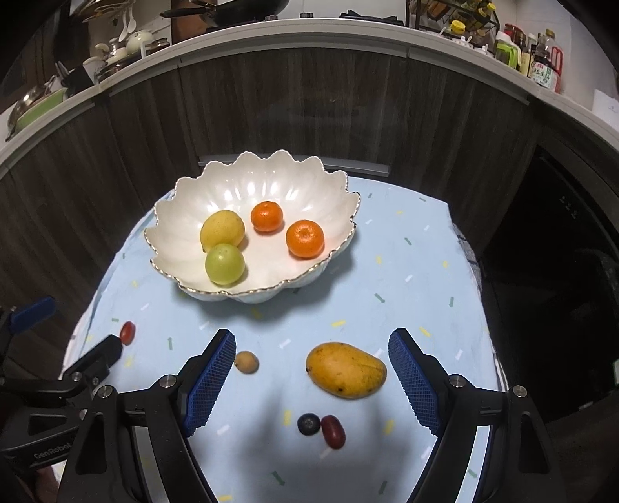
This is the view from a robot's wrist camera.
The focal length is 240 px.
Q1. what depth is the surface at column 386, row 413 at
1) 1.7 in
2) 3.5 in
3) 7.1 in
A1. 3

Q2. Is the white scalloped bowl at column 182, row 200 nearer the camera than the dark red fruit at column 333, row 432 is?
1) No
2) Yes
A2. 1

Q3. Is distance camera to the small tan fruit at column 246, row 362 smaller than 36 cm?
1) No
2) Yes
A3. 2

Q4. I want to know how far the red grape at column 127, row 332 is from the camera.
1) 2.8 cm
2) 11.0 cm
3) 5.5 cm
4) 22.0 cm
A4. 4

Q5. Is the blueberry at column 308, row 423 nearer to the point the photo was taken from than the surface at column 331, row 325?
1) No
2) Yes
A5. 2

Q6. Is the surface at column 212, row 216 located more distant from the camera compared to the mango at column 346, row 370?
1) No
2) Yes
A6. 2

